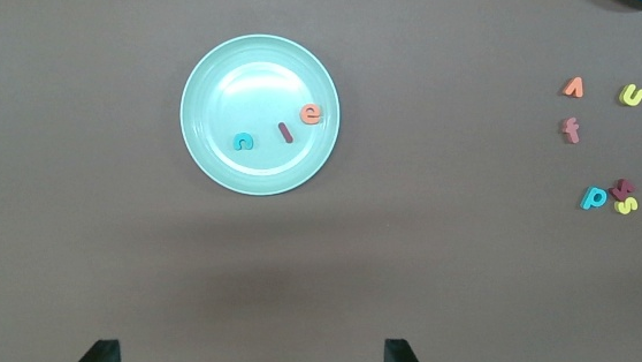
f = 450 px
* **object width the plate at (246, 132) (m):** 0.197
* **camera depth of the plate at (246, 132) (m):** 0.574
